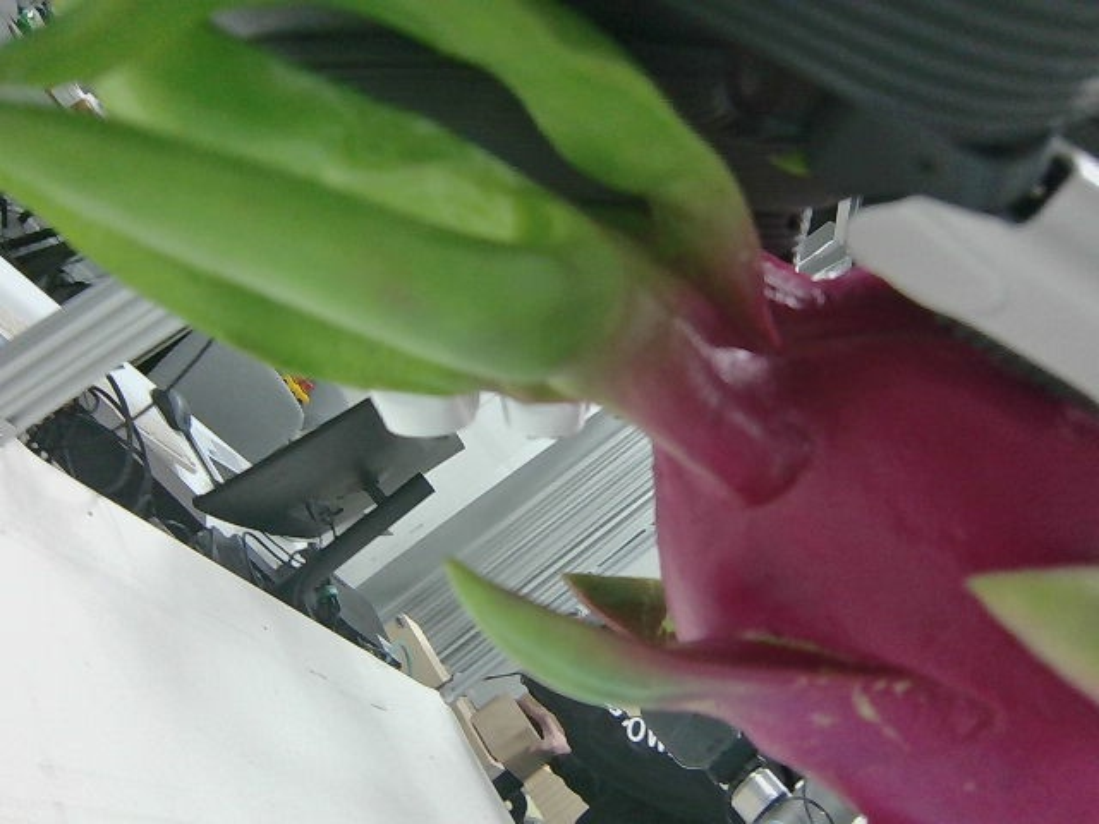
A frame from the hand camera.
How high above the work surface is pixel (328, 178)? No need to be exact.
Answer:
32 centimeters
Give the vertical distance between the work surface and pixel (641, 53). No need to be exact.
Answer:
35 centimeters
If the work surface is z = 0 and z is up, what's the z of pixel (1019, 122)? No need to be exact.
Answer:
37 centimeters
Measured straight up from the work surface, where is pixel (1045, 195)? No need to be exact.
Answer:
37 centimeters
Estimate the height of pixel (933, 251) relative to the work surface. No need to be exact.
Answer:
36 centimeters
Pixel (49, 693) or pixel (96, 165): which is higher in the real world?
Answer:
Pixel (96, 165)
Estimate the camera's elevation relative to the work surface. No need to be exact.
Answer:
31 centimeters
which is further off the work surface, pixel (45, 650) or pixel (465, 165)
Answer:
Pixel (465, 165)
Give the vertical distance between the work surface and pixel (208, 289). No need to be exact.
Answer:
30 centimeters
